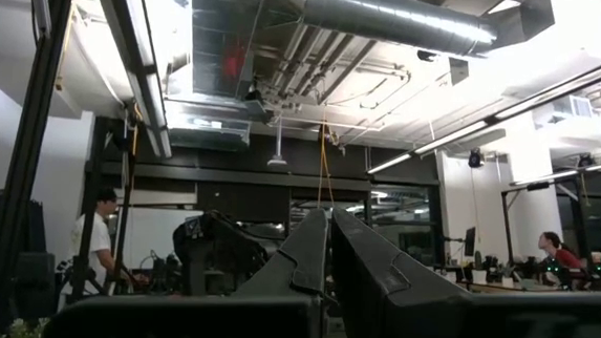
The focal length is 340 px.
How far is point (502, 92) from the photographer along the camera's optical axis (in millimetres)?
3662

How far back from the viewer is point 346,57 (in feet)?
11.206

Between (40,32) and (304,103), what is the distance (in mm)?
3526

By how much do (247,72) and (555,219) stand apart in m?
4.325

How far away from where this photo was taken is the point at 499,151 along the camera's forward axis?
510.9 centimetres

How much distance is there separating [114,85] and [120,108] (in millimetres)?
488

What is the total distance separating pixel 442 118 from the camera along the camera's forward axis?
4.414 m

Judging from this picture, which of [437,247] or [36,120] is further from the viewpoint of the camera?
[437,247]

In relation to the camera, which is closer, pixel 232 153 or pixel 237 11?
pixel 237 11

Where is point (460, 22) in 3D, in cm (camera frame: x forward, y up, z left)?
(235.9, 102.8, -112.7)

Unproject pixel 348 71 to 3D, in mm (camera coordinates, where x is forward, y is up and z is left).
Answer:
(3576, 1024, -508)

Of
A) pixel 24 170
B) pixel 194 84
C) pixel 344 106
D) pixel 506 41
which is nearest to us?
pixel 24 170

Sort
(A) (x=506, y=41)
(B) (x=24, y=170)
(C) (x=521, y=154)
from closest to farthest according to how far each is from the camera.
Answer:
1. (B) (x=24, y=170)
2. (A) (x=506, y=41)
3. (C) (x=521, y=154)

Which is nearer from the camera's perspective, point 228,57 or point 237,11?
point 237,11

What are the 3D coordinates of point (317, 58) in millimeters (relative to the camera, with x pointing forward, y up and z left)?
(3450, 1126, -170)

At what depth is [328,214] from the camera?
0.100 meters

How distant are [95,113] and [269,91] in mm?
2278

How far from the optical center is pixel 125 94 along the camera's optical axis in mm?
3935

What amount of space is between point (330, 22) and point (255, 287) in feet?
7.721

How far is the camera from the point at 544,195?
14.878ft

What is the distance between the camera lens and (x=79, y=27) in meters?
2.915

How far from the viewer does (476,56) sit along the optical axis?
2.619m

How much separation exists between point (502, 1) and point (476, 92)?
1301mm
